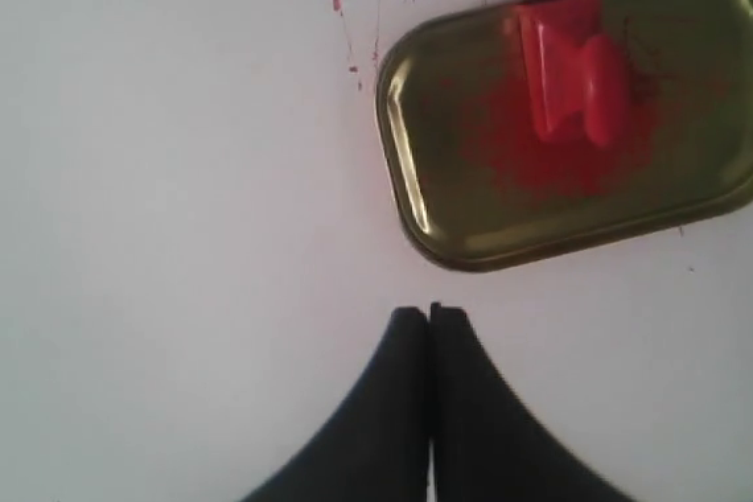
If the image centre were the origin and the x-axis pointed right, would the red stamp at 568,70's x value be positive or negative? Positive.
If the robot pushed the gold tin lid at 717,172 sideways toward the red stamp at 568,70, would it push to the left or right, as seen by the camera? Left.
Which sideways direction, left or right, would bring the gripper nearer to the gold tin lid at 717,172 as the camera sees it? Right.
